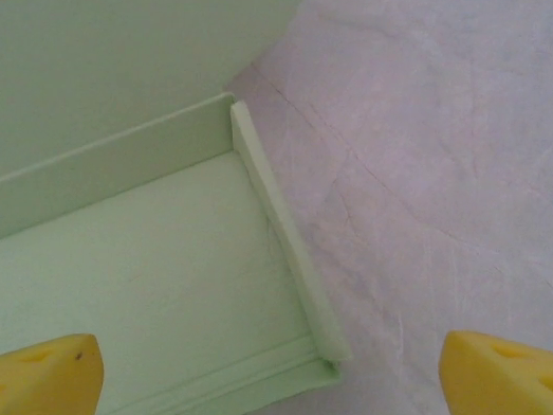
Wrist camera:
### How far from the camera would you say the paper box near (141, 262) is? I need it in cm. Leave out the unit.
18.3

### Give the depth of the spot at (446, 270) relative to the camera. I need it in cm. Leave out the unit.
17.9

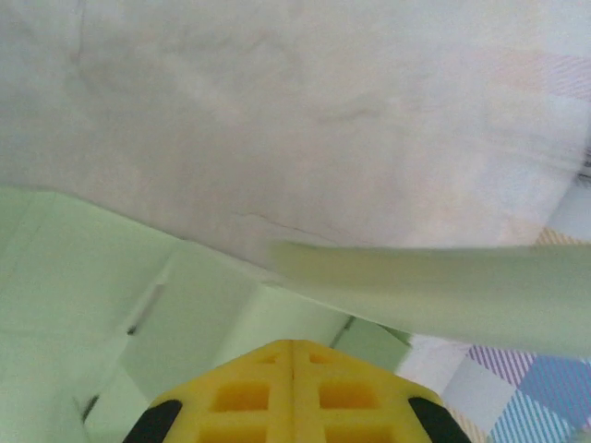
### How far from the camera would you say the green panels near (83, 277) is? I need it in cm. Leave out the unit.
10.6

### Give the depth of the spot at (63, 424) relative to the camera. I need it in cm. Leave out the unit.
12.2

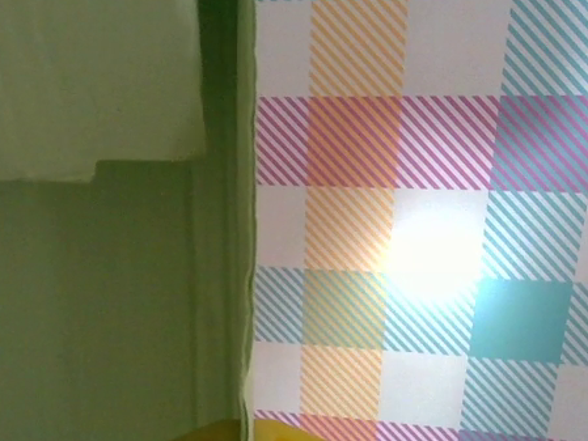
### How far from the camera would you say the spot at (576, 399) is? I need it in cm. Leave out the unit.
55.1

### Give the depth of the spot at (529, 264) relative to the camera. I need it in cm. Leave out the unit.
52.9

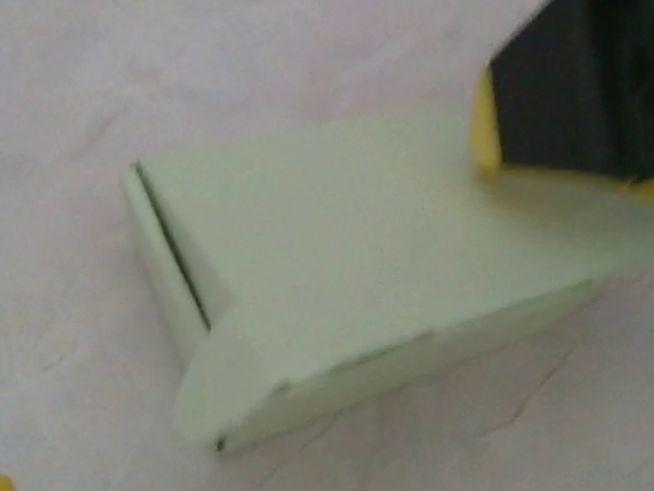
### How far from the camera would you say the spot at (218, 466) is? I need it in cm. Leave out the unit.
22.6

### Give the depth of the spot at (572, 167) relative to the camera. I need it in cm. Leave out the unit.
18.5

